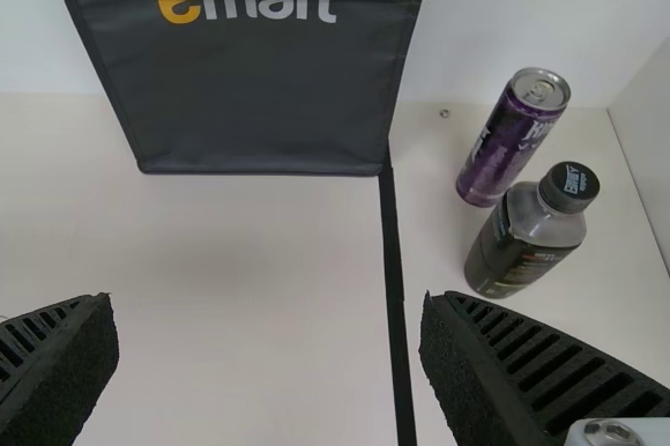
Suppose a robot drags the bag @ [220, 86] a little to the left. Relative to the image, is that toward the centre or away from the centre?
a) toward the centre b) away from the centre
b) away from the centre
To group a napkin with the bag @ [220, 86], which side of the photo, left or right, should it be placed on?
a) left b) right
a) left
